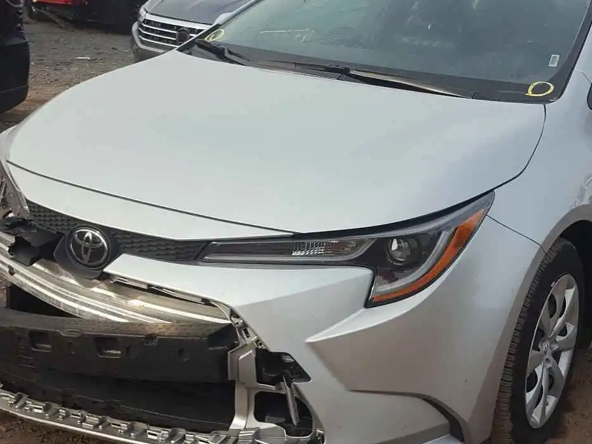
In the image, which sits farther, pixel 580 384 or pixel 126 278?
pixel 580 384

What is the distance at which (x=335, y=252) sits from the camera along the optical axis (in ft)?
8.03

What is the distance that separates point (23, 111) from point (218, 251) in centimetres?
611

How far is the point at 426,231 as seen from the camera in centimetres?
250

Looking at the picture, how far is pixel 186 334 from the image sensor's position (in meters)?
2.42

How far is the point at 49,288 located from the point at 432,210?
1093mm

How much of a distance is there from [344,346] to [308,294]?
162mm

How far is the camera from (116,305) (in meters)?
2.58

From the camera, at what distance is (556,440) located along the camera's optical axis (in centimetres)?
323

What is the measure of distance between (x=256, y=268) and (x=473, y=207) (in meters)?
0.63

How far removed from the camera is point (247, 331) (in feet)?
7.94

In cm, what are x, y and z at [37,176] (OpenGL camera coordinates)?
(-74, 13, -282)

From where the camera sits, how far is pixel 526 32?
11.2 ft

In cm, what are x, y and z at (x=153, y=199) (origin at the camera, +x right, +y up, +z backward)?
(-38, 6, -259)

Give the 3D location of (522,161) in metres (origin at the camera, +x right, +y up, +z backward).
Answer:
(0.68, 0.18, -2.81)

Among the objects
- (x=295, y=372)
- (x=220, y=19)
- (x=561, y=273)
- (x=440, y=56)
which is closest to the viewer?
(x=295, y=372)

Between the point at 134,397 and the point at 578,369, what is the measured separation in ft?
6.39

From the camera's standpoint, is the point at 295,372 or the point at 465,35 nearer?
the point at 295,372

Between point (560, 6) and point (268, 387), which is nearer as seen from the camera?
point (268, 387)

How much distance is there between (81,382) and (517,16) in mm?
2031

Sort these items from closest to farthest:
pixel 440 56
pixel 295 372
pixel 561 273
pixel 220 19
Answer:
pixel 295 372 → pixel 561 273 → pixel 440 56 → pixel 220 19

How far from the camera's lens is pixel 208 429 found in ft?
8.48

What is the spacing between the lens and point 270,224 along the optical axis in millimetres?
2455
